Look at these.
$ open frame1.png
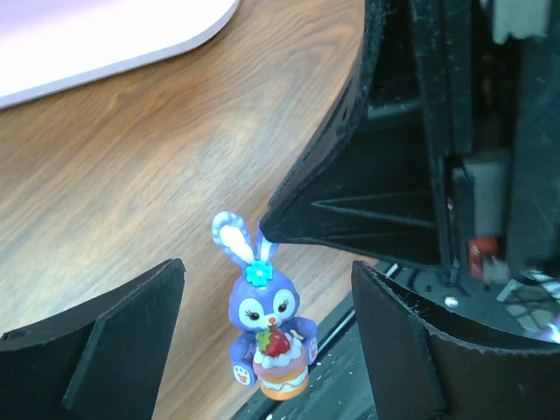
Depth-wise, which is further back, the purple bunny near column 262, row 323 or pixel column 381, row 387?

The purple bunny near column 262, row 323

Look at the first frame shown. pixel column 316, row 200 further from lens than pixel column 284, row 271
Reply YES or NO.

NO

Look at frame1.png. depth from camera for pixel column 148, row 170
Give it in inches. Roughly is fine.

11 in

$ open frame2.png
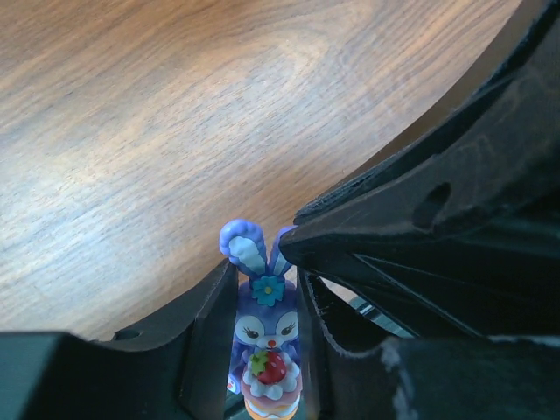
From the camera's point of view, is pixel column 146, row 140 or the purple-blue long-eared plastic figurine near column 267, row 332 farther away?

Pixel column 146, row 140

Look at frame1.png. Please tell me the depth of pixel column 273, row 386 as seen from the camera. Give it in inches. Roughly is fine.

6 in

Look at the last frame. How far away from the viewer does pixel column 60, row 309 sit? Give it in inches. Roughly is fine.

9 in

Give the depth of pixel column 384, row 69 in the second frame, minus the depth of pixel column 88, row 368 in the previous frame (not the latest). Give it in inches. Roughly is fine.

7 in

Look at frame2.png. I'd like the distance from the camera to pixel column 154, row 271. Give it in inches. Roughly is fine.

9 in

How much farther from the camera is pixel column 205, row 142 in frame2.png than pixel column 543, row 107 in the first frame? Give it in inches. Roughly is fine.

6 in

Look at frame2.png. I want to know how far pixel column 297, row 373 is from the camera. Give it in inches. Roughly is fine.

6 in

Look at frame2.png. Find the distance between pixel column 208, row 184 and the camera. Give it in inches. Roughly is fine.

9 in

